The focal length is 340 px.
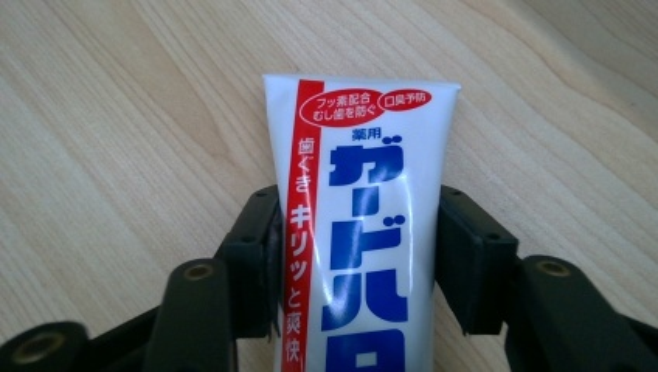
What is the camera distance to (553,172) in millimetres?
115

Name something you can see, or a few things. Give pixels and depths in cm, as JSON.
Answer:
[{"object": "white toothpaste tube", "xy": [365, 140], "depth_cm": 8.0}]

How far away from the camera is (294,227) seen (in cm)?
7.9

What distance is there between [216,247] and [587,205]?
4.92 inches

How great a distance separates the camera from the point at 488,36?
0.401ft

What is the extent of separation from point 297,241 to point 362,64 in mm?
72

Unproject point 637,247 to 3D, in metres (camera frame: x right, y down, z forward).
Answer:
(0.103, 0.021, 0.112)

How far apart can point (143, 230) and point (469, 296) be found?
99 millimetres

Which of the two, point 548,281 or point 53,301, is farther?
point 53,301

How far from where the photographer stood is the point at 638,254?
0.111 m

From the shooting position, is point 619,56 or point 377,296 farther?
point 619,56

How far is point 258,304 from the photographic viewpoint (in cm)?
6.9

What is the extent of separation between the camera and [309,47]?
0.120 metres

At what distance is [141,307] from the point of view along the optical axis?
0.350 feet

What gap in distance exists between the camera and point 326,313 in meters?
0.074

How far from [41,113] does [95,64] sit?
25mm

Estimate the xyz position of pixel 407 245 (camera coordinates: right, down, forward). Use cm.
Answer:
(1.8, 1.4, 7.7)
